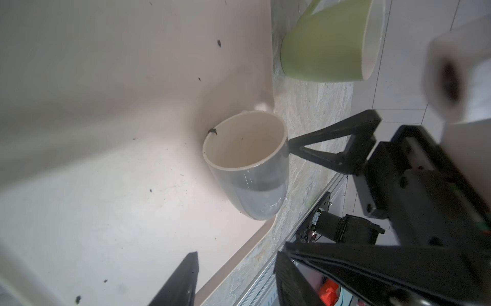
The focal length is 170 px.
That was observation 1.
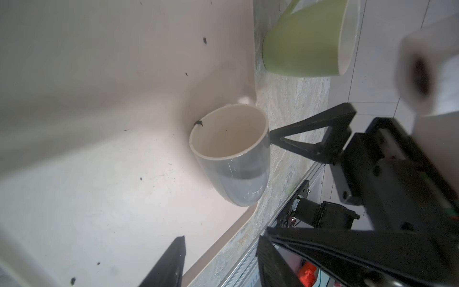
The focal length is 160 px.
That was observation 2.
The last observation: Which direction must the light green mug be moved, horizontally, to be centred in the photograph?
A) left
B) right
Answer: A
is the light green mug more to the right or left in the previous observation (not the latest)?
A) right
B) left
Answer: A
